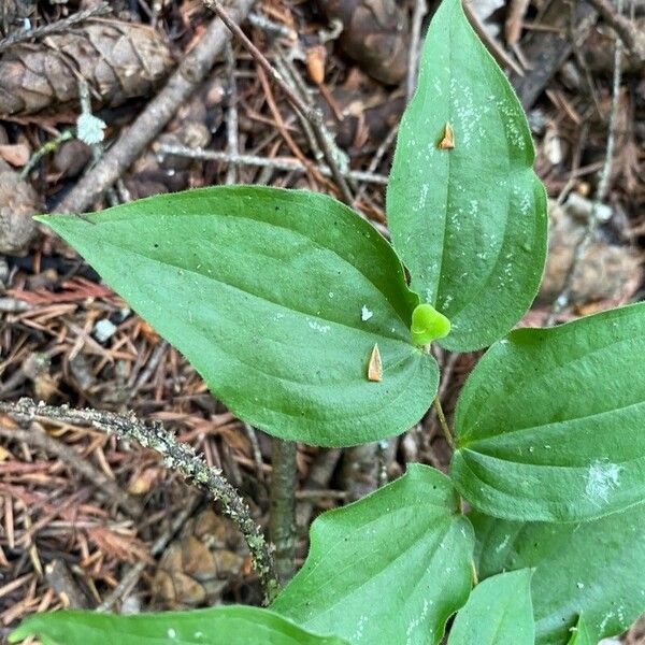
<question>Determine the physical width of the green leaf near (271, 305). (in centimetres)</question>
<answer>5.3 cm.</answer>
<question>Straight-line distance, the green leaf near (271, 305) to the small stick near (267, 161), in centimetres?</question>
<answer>7.7 cm.</answer>
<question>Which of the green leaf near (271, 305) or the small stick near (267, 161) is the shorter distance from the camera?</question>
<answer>The green leaf.</answer>
